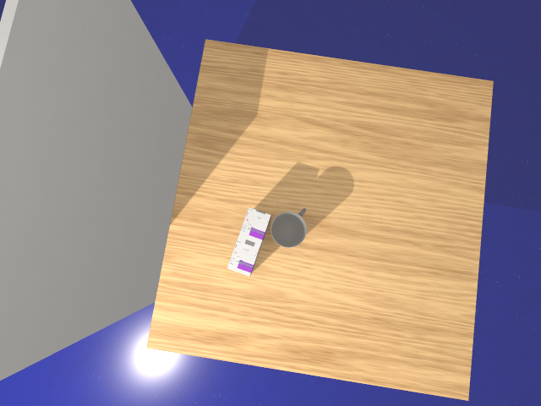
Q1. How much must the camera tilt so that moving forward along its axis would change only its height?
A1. Roughly 7°.

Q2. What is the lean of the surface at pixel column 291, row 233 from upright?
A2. Roughly 90°.

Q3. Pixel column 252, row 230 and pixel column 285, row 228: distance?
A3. Roughly 5.1in.

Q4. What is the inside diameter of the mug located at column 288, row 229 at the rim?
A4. Roughly 3.3in.

